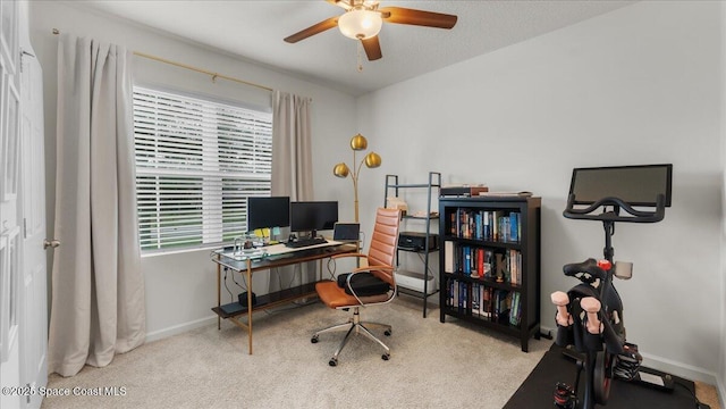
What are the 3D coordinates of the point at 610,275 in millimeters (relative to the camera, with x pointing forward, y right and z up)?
(1177, 941, -269)

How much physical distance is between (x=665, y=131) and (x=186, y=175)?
3.70 metres

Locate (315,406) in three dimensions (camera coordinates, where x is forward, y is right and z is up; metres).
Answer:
(1.79, -0.27, -1.16)

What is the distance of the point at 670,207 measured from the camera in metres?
2.05

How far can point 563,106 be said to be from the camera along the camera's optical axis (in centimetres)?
251

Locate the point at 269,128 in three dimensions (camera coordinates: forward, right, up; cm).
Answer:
(339, -102, 83)

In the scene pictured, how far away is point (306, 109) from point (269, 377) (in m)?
2.65

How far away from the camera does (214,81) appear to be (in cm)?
292

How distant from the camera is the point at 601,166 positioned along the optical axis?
7.62 ft

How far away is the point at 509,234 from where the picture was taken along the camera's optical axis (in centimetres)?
256

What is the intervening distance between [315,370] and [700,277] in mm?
2583

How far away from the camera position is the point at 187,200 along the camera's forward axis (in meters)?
2.81

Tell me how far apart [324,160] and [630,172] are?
2.89 m

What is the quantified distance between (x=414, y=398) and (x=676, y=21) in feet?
9.68

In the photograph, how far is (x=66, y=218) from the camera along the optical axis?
7.09ft

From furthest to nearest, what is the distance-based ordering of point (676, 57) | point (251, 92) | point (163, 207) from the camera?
point (251, 92) → point (163, 207) → point (676, 57)

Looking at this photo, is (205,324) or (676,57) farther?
(205,324)

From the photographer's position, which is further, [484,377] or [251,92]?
[251,92]

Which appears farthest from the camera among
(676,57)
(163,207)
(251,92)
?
(251,92)

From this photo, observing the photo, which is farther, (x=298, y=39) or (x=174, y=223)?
(x=174, y=223)

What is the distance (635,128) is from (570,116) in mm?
430

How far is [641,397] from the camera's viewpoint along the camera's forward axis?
132 cm

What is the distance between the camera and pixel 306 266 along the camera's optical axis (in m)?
3.49
